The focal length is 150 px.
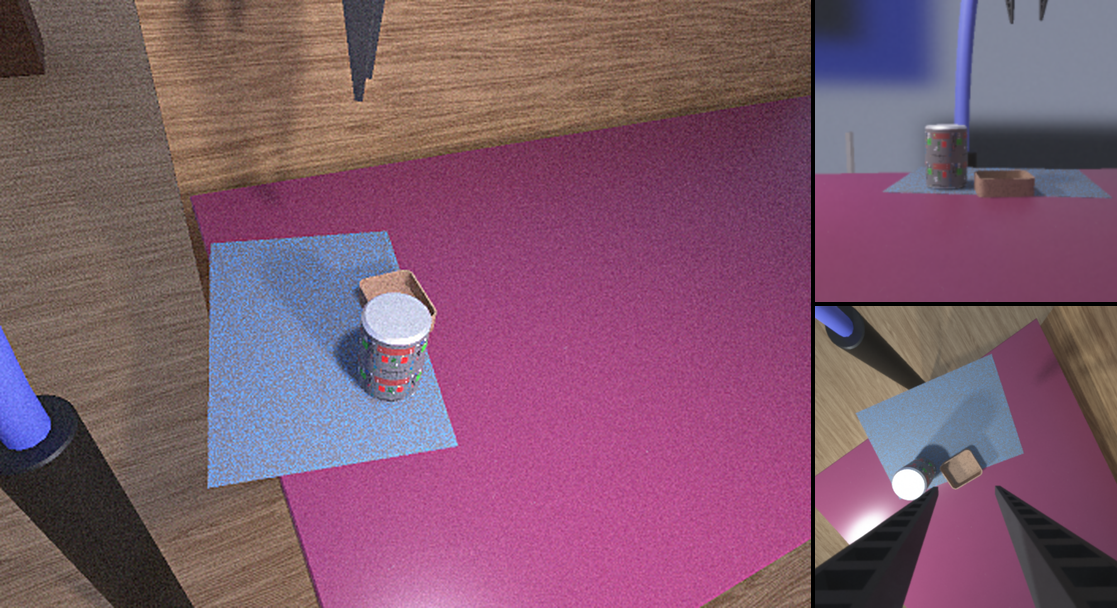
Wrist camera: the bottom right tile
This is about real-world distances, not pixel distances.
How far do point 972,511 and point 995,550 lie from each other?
15.4cm

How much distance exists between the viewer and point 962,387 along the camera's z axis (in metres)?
0.38

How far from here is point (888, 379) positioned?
1.14 metres

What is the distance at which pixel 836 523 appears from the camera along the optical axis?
0.46 metres

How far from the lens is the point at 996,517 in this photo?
45.3cm

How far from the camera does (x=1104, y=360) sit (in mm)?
351

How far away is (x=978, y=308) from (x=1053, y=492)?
4.184ft

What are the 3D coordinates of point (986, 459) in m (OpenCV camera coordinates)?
(0.058, 0.009, 0.419)

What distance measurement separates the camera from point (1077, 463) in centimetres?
42.0

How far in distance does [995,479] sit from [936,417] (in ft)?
0.76

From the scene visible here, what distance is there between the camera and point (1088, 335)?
1.157 feet

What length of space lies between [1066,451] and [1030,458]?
95 millimetres

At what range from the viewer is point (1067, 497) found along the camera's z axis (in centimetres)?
43.9

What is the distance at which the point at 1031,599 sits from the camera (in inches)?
20.18

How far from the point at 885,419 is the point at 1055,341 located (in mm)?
525

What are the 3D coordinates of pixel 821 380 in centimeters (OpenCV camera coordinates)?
(-107.3, -56.9, 114.5)

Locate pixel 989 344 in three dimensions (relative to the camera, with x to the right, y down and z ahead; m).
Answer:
(0.164, -0.793, 1.088)
